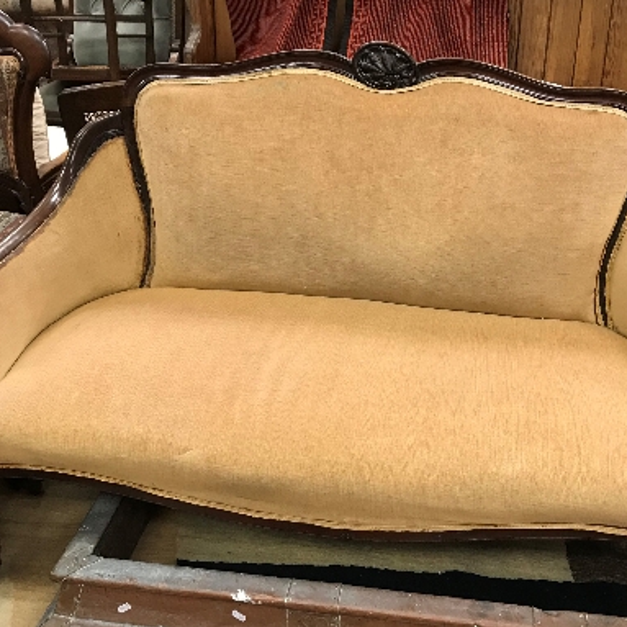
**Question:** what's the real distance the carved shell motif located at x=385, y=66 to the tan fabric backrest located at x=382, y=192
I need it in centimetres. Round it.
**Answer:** 24

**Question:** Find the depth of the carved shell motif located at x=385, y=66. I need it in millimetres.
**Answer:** 2402

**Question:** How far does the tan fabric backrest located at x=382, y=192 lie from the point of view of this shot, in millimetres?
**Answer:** 2434

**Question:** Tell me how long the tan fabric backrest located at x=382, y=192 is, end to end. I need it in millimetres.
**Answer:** 903

